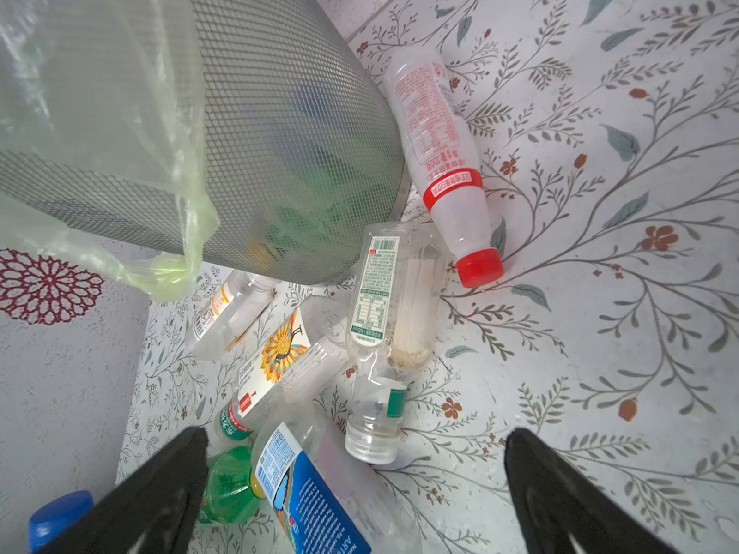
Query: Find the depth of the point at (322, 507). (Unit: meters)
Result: Around 0.204 meters.
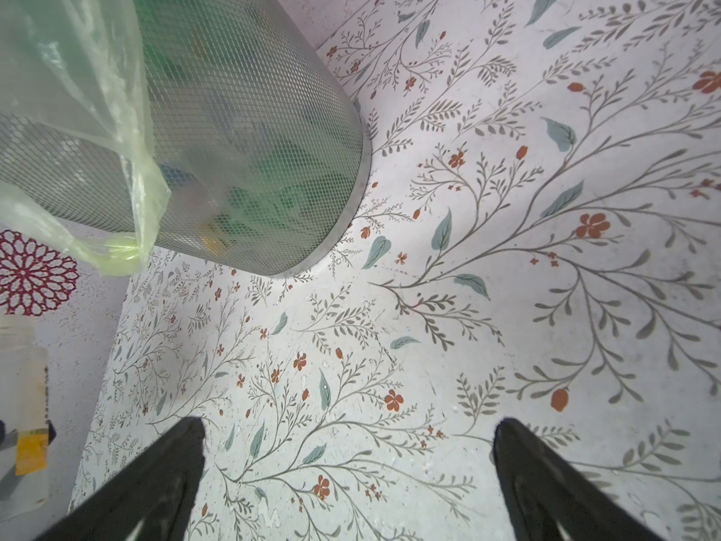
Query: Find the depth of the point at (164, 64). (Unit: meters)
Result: Around 0.159 meters.
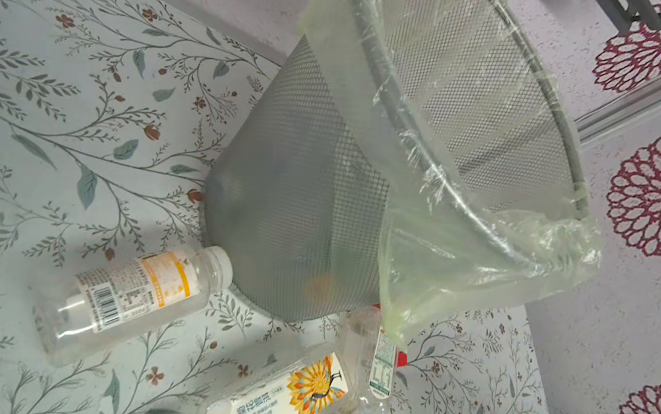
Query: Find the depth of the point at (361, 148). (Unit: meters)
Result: Around 0.229 meters.
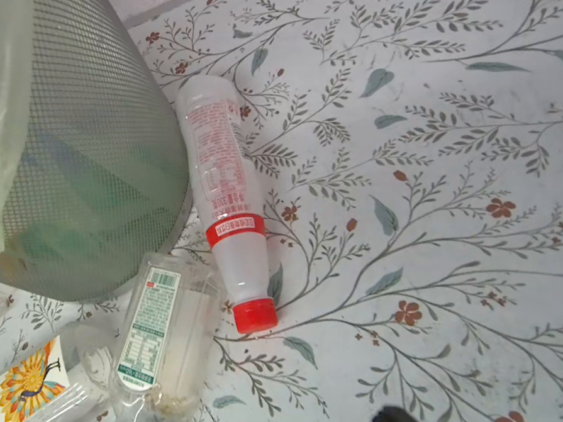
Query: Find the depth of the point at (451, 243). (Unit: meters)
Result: Around 0.327 meters.
